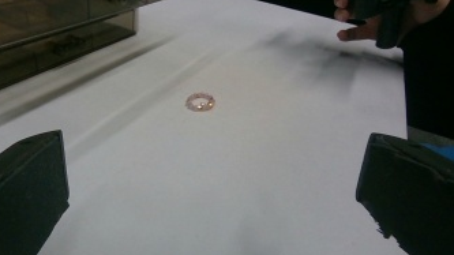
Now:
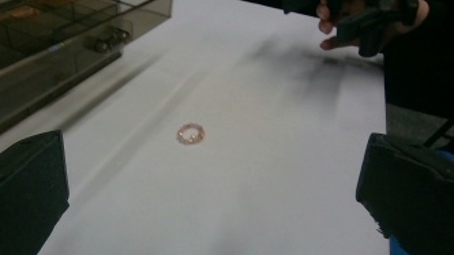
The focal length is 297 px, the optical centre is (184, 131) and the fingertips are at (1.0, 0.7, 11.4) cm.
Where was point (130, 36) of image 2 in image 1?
out of view
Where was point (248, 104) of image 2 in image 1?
[260, 82]
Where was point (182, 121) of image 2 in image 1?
[193, 90]
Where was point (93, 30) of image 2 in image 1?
out of view
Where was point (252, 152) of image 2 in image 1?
[263, 123]
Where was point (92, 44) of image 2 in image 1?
out of view
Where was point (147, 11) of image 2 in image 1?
out of view
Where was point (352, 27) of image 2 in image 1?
[372, 2]
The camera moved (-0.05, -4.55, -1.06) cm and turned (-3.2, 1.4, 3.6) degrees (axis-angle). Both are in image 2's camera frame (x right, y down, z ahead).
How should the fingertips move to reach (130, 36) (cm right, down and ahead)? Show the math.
In image 1: out of view, so can't triangulate
Estimated depth: about 24.1 cm
Right of the camera = (x - centre x) * depth / focal length = (130 - 184) * 24.1 / 297 = -4.4 cm
Down from the camera = (y - centre y) * depth / focal length = (36 - 131) * 24.1 / 297 = -7.7 cm
Offset = (right, down, depth) - fingertips = (-4.4, -7.7, 24.1) - (1.0, 0.7, 11.4) = (-5.4, -8.4, 12.7) cm
Between the fingers? no
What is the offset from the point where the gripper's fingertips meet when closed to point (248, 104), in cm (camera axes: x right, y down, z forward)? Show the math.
In image 1: (260, 82)
Lens distortion: small
Without the rotation = (260, 82) rotated by (3.2, -1.4, -3.6) degrees = (249, 61)
Shift in y = 61 - 104 = -43 px
Pixels from centre = 61 - 131 = -70 px
Depth = (focal length * move down - pixels from centre * move ahead) / shift = (297 * (-4.55) - (-70) * (-1.06)) / (-43) = (-1351.35 - 74.2) / (-43) = -1425.55 / (-43) = 33.2 cm
Right of the camera = (x - centre x) * depth / focal length = (248 - 184) * 33.2 / 297 = 7.2 cm
Down from the camera = (y - centre y) * depth / focal length = (104 - 131) * 33.2 / 297 = -3.0 cm
Offset = (right, down, depth) - fingertips = (7.2, -3.0, 33.2) - (1.0, 0.7, 11.4) = (6.2, -3.7, 21.8) cm
Between the fingers? no
